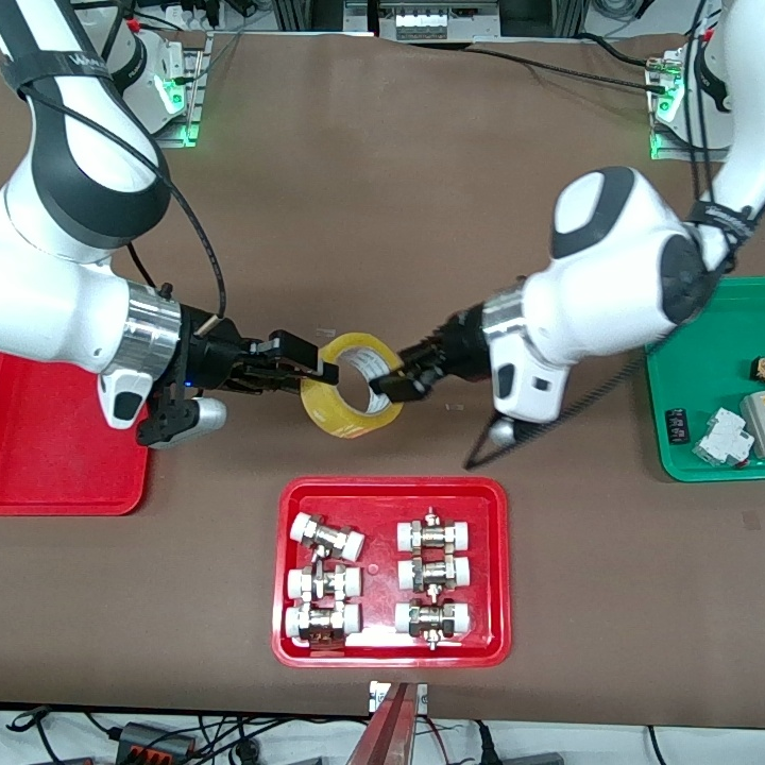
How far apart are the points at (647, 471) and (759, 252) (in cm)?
44.4
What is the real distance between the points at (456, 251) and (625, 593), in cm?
61.2
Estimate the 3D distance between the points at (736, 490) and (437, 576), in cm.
48.0
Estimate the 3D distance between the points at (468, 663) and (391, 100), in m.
0.98
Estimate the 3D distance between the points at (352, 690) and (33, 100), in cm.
81.0
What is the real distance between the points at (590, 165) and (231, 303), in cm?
68.3
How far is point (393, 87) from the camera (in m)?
1.30
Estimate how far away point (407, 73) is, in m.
1.31
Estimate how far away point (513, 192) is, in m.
1.24
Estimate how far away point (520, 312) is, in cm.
60.2
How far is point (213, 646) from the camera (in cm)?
98.8
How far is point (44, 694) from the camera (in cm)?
96.7
